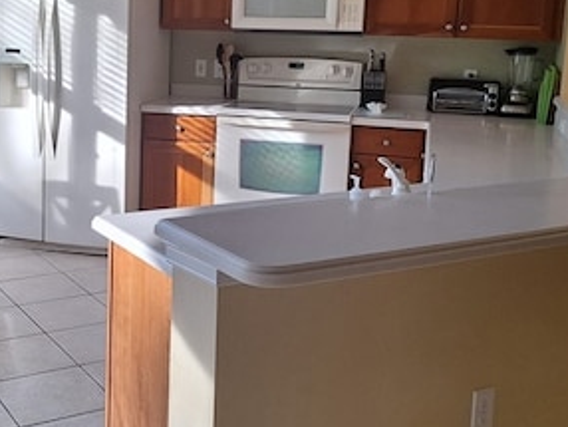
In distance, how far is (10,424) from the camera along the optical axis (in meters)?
2.91

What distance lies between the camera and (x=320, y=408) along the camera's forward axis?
190 centimetres

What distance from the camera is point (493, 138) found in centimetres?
427

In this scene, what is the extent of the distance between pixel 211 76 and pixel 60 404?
268 cm

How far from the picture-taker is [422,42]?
200 inches

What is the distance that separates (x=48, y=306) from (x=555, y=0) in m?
3.07

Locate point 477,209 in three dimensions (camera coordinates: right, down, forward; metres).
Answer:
(0.47, -0.01, 2.18)

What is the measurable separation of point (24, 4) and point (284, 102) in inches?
64.4

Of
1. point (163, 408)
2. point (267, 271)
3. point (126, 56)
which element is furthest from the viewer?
point (126, 56)

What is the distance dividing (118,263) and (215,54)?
3.19m

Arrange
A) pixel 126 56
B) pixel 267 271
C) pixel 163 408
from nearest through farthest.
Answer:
pixel 267 271 → pixel 163 408 → pixel 126 56

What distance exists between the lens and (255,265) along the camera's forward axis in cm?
159

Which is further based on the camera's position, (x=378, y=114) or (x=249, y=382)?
(x=378, y=114)

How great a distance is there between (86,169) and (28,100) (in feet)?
1.73

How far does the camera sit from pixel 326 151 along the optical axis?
15.1ft

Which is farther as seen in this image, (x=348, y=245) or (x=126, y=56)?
(x=126, y=56)

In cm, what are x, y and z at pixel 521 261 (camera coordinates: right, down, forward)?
(54, 11, 211)

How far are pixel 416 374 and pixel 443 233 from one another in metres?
0.33

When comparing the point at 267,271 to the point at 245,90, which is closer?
the point at 267,271

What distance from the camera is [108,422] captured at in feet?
7.94

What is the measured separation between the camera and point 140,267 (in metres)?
2.13

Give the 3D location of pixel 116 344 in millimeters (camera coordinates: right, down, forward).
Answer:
(-456, 356, 2298)

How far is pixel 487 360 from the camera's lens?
213 centimetres
